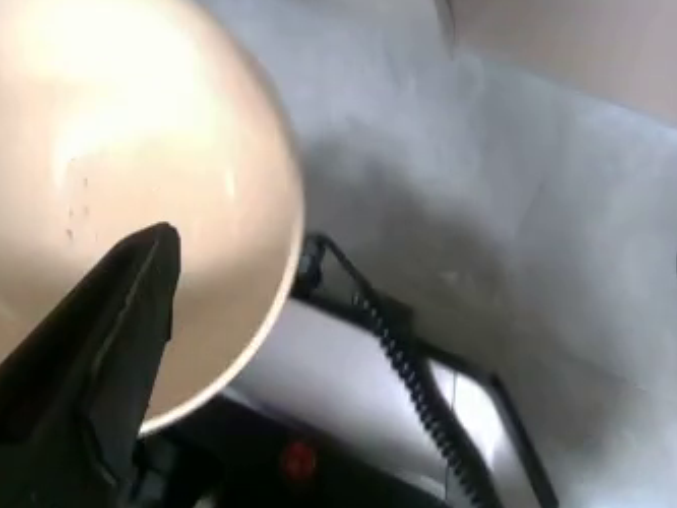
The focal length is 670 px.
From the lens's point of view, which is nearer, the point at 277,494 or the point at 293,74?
the point at 277,494

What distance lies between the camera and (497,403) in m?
0.50

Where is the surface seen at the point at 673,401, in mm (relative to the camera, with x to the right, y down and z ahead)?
(344, 151, 649)

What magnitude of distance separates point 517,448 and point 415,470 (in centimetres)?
8.5

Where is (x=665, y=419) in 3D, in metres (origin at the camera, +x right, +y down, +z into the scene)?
(0.338, 0.171, 0.654)

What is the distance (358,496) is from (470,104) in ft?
1.36

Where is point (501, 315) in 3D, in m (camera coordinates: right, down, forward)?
(0.178, 0.067, 0.706)

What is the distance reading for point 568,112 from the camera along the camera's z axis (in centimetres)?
66.3

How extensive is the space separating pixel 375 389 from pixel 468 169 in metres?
0.30

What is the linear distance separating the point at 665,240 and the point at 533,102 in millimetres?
194

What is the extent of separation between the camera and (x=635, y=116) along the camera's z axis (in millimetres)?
633

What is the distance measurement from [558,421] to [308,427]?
0.972 feet

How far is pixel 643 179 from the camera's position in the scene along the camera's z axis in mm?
648

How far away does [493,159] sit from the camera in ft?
2.31

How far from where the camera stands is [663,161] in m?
0.64

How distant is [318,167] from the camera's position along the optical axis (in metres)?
0.77

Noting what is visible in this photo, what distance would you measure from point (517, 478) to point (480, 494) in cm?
3.8

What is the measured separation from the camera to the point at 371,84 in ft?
2.44

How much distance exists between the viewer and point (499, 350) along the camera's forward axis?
2.325 ft

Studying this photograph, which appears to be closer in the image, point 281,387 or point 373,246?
point 281,387
